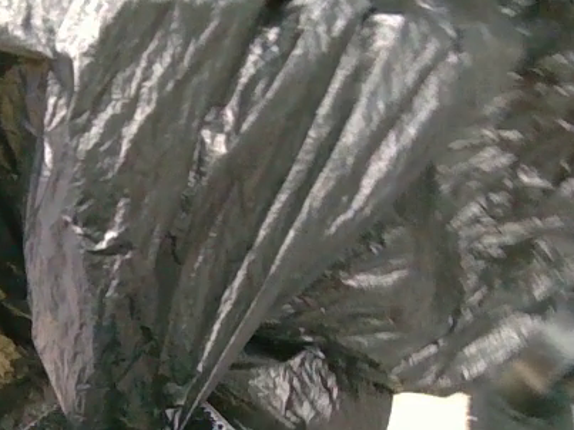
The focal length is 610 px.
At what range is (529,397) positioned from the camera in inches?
19.73

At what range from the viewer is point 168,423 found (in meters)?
0.09

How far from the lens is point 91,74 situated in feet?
0.24

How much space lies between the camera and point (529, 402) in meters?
0.51

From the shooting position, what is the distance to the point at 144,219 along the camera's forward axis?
77 millimetres

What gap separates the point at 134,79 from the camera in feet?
0.24

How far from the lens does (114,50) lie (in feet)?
0.24

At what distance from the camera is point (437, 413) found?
0.53 metres

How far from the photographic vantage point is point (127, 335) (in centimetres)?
8.0
